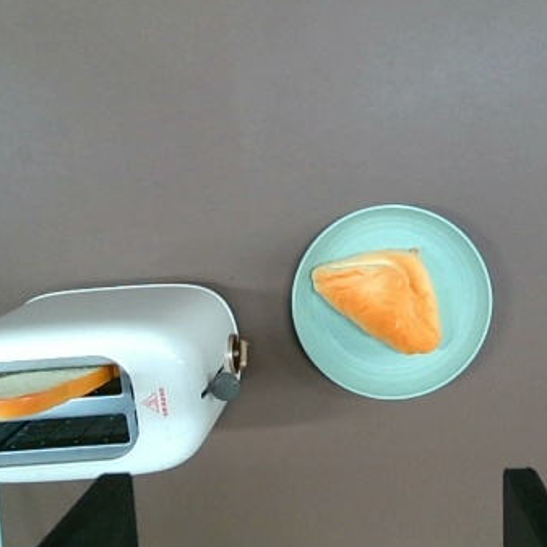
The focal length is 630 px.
find the forward offset of the bread seen at column 383, row 289 from the fingertips along the tool axis Answer: Around 0.443 m.
How far off is the toaster from the hand's fingertips? Answer: Around 0.374 m.
In the left-right direction, how far is the bread seen at column 383, row 289 from the fingers? Answer: Right by 0.026 m.
